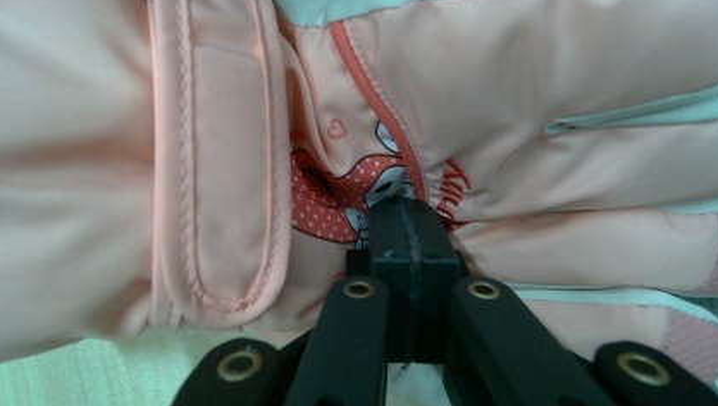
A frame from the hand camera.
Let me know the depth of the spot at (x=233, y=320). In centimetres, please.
8.2 cm
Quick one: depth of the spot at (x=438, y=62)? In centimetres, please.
10.6 cm
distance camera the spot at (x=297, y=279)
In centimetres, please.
9.5 cm
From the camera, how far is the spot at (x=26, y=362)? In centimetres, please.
12.7 cm
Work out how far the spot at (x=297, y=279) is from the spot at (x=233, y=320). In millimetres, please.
19 mm
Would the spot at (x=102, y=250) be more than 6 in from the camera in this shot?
nope
